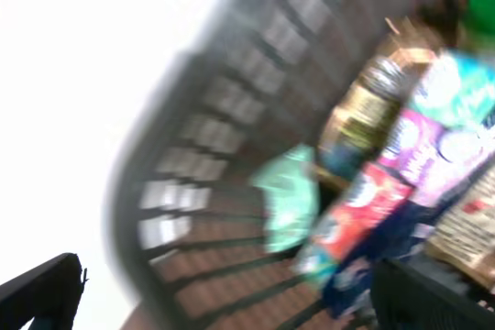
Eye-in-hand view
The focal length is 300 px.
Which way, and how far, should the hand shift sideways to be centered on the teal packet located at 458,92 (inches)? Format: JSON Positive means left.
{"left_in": -7.2}
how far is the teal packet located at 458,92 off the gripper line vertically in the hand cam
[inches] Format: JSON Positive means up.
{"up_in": 0.9}
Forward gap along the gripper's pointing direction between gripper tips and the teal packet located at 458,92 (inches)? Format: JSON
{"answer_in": 6.4}
